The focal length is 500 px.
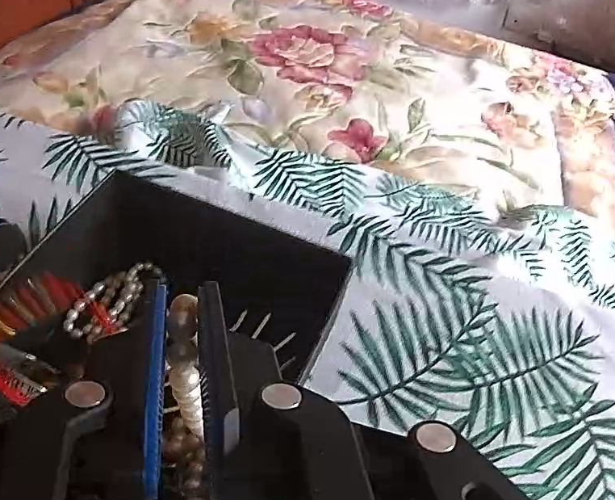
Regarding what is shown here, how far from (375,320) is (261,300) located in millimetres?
65

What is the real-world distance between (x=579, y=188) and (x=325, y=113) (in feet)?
1.628

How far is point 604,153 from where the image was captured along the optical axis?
906 millimetres

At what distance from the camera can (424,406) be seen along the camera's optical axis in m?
0.235

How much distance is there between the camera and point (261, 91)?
87.6 cm

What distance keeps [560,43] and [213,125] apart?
1682mm

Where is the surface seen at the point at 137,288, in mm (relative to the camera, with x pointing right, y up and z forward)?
(-85, -21, 241)

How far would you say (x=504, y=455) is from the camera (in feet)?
0.723

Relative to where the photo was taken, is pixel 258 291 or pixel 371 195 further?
pixel 371 195

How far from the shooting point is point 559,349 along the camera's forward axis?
0.262 metres

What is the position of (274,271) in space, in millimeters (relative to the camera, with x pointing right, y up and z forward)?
(-15, -10, 229)

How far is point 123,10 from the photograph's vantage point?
99.6 cm

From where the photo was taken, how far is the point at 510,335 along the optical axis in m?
0.266

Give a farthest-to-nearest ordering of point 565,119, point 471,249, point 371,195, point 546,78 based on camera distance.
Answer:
point 546,78
point 565,119
point 371,195
point 471,249

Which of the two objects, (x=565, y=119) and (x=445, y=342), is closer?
(x=445, y=342)

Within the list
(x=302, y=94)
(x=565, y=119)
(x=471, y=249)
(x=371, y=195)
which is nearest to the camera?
(x=471, y=249)

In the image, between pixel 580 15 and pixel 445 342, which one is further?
pixel 580 15

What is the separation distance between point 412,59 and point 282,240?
96.8 cm

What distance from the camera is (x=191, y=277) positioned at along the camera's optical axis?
250 millimetres

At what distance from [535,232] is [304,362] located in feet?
1.877

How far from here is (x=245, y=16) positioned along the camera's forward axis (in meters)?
1.094

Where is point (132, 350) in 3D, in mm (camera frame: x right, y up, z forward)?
(-33, -20, 91)

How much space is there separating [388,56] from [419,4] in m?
0.964
